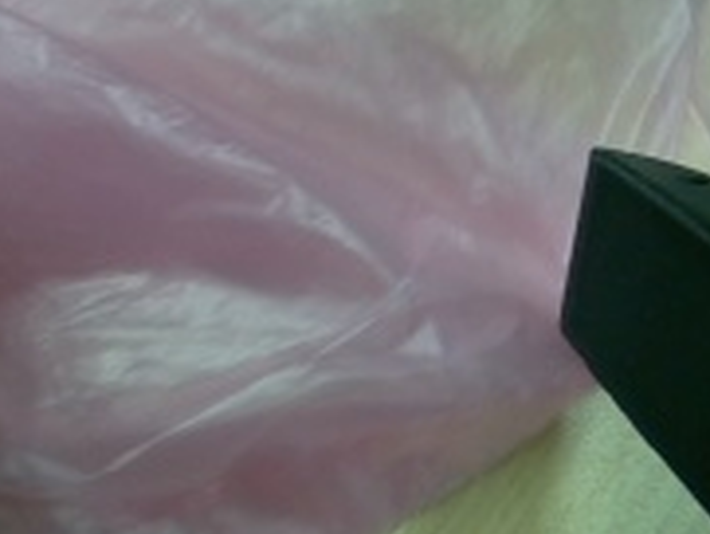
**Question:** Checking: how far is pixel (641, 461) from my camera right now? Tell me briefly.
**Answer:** Its depth is about 11.1 cm.

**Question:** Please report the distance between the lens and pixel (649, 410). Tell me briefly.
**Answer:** It's about 8.4 cm away.

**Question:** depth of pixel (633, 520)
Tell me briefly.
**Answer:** Somewhere near 10.7 cm.

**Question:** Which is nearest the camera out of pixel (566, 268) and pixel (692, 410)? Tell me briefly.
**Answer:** Pixel (692, 410), by the look of it.

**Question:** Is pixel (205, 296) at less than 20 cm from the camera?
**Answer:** yes

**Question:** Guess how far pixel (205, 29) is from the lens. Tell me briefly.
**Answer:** Its depth is about 10.2 cm.

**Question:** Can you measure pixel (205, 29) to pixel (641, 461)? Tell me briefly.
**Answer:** Somewhere around 7.3 cm.

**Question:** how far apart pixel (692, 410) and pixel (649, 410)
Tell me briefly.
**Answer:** roughly 0.5 cm

